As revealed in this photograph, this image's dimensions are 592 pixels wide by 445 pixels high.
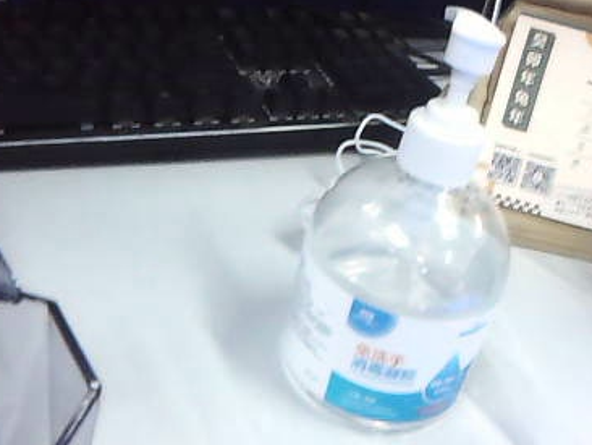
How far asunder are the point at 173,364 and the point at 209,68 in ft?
0.738

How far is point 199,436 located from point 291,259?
128 mm

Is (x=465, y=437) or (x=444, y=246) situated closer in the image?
(x=444, y=246)

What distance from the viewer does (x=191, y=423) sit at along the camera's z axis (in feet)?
0.972

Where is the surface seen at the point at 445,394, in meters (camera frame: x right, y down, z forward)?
(0.062, 0.071, 0.303)

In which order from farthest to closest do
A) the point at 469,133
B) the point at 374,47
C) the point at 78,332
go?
1. the point at 374,47
2. the point at 78,332
3. the point at 469,133

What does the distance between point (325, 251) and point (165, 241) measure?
0.133 metres

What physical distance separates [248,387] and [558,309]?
0.619ft

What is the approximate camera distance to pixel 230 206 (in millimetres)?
430

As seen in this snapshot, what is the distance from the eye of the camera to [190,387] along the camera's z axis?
12.28 inches

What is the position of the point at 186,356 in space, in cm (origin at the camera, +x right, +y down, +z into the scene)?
(-4.7, 5.8, 32.6)

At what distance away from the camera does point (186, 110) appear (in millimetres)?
447

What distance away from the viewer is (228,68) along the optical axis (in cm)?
48.4

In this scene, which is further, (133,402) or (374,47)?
(374,47)

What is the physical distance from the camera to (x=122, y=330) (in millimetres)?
333

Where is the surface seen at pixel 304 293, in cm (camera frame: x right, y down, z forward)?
(0.4, 2.9, 29.6)

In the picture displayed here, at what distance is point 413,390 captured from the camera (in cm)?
29.2

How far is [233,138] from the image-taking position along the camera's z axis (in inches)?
17.96

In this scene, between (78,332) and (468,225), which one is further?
(78,332)

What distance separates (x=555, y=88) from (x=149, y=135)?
0.241m

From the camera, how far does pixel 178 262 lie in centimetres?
37.9

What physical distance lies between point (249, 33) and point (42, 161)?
0.182 metres

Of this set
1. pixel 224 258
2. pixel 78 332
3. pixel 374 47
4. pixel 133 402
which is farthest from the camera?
pixel 374 47
